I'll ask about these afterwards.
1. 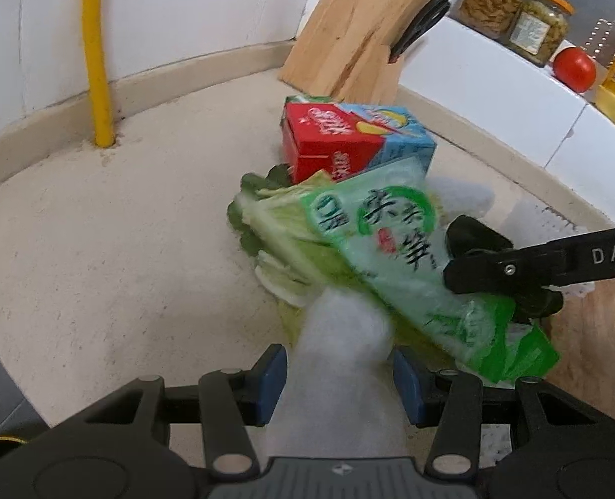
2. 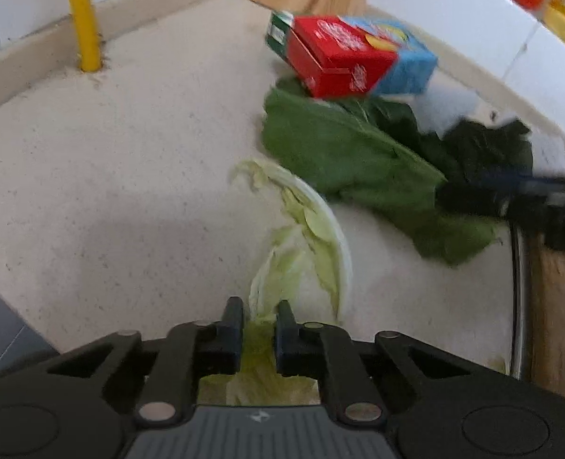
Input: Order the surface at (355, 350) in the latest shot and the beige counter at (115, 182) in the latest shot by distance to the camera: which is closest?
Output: The surface at (355, 350) in the latest shot
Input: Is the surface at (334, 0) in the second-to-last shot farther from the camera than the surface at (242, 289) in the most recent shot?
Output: Yes
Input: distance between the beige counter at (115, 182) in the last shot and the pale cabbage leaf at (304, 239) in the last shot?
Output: 4.6 inches
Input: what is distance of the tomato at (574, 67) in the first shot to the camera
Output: 14.9 inches
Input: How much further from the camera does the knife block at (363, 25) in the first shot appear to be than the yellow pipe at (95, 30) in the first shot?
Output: 5.8 inches
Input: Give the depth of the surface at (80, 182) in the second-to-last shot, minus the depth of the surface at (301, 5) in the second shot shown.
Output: -5.2 inches
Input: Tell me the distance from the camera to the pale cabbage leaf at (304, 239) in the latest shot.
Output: 7.6 inches
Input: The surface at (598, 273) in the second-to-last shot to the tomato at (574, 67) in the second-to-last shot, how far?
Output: 18.9 inches
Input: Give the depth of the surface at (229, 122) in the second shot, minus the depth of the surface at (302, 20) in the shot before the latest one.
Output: -10.7 inches
